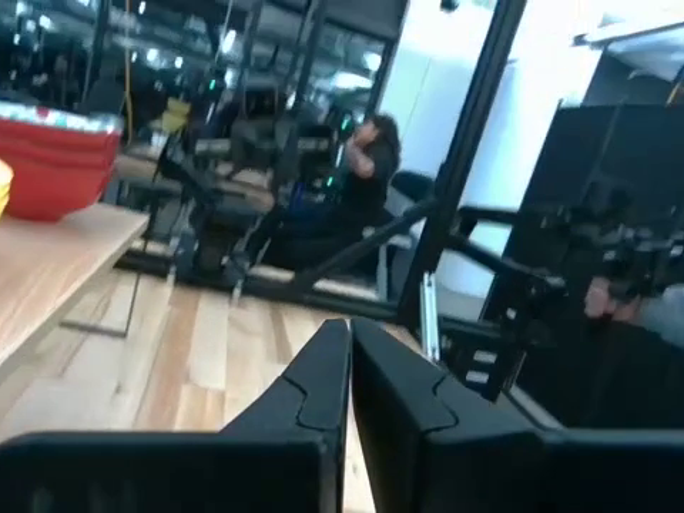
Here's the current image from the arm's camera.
Please tell me the depth of the point at (x=513, y=124) as seen from the camera.
1: 1.72 meters
2: 7.92 meters
3: 0.80 meters
4: 3.69 meters
4
How much extra distance from the camera does the point at (x=190, y=272) have compared with the point at (x=20, y=381)?
1: 0.35 meters
2: 0.16 meters
1
Distance to the point at (x=539, y=116) exceeds distance to the point at (x=103, y=241) by how much?
1: 4.96 meters
2: 3.18 meters
2
Give the depth of the point at (x=623, y=90) relative to the camera.
1: 3.24 meters
2: 4.97 meters
3: 7.64 meters
1
